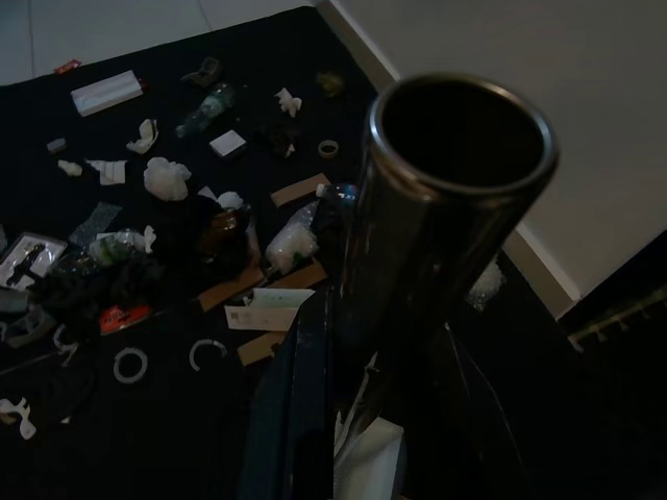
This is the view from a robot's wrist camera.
> Measured from the camera, is the spot at pixel 440,343 farther than the spot at pixel 158,204? True or false?
False.
> If I'm looking through this camera, how far away is the spot at pixel 459,349? Tell me briefly.
About 7.3 cm from the camera.
> Please compute the straight-line distance between the spot at pixel 292,152 and the spot at pixel 459,349. Tell me briefly.
approx 96.2 cm
> Could you figure out which of the spot at pixel 52,355 and the spot at pixel 292,152 is farther away? Answer in a sentence.
My answer is the spot at pixel 292,152.
> Is the spot at pixel 21,357 out past 100 cm from the camera? True or false?
False.
